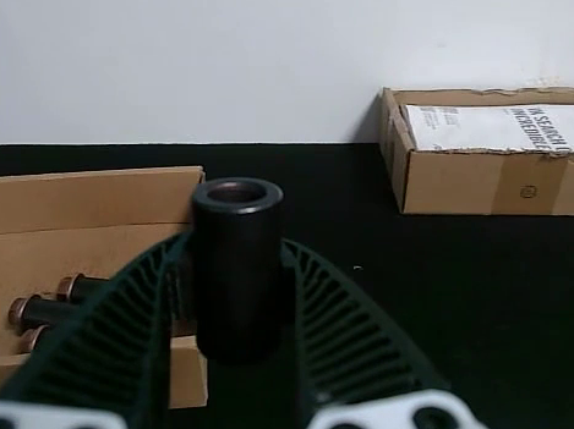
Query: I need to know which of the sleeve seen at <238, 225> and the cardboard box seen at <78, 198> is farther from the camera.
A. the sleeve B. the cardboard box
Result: B. the cardboard box
